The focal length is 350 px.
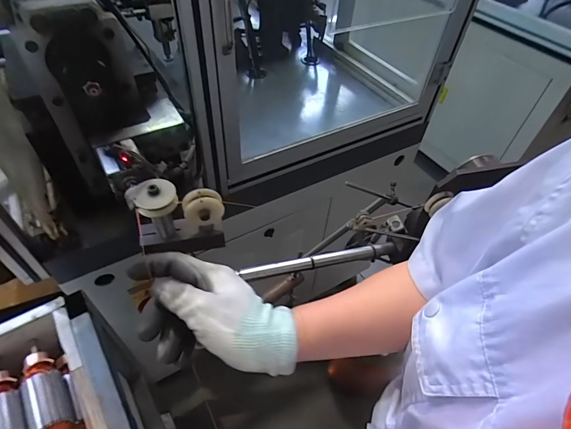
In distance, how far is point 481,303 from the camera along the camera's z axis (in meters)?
0.245

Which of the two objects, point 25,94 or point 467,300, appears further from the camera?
point 25,94

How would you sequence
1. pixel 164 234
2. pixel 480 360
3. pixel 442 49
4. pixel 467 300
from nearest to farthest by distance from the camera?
pixel 480 360, pixel 467 300, pixel 164 234, pixel 442 49

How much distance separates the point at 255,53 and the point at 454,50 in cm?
59.5

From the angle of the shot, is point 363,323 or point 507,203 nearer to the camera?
point 507,203

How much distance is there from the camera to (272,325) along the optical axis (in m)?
0.295

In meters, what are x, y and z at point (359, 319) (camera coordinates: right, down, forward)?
(0.070, 0.099, 0.335)

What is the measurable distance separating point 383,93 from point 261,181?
515 mm

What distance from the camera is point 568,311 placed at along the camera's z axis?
0.194 metres

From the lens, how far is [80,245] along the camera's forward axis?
63.1cm

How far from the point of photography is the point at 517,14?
181.5 centimetres

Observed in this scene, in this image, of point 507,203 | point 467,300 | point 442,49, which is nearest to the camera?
point 467,300

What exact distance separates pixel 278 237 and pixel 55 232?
50.3 cm

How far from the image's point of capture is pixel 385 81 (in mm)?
1049

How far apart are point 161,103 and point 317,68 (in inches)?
29.34

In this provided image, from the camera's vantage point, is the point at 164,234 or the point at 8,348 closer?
the point at 164,234

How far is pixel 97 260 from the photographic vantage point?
2.162ft

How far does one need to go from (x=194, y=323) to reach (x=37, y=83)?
453 mm

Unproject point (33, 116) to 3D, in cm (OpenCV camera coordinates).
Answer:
(-38.8, -15.0, 54.5)

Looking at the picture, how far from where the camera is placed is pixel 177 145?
58.8 cm

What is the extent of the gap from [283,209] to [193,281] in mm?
590

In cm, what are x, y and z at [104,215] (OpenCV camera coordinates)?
(-34.0, 0.1, 66.5)

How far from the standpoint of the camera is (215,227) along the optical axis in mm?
384
